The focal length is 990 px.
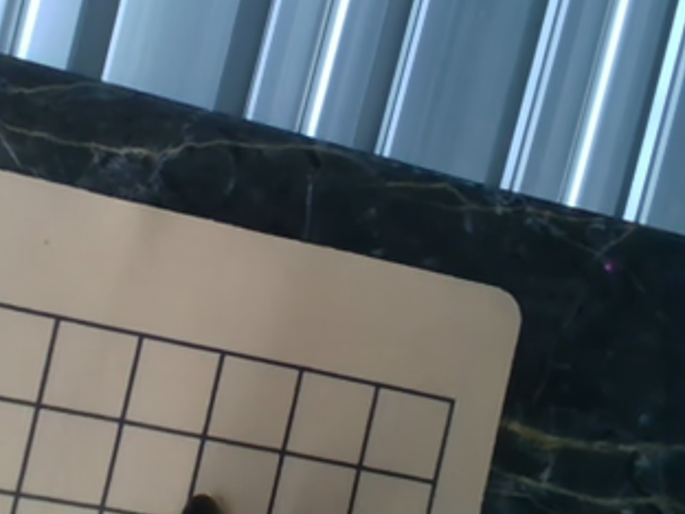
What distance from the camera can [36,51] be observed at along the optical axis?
0.828ft

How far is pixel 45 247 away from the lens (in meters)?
0.251

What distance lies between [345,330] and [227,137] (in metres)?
0.062

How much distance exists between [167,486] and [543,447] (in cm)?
10.9

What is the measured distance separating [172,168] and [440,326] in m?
0.087

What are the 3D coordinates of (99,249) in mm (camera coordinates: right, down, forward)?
(-64, -2, 256)

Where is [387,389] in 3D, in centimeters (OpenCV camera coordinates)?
(1.2, 3.7, 27.9)

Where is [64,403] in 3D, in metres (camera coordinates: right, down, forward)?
(-0.073, 0.038, 0.253)

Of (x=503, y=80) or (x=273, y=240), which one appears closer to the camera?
(x=273, y=240)

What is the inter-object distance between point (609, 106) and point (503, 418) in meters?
0.095

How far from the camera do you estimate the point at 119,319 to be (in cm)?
25.7

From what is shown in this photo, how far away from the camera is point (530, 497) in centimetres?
29.2

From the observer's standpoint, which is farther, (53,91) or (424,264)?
(424,264)

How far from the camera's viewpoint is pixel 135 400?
0.259m

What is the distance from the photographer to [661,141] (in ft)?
0.995

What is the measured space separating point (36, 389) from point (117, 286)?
0.034 m

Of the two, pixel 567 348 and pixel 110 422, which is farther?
pixel 567 348

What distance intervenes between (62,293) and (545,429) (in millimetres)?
143

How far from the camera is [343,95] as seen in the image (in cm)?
27.6

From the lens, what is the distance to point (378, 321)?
27.8 cm

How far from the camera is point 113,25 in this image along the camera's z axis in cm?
25.8
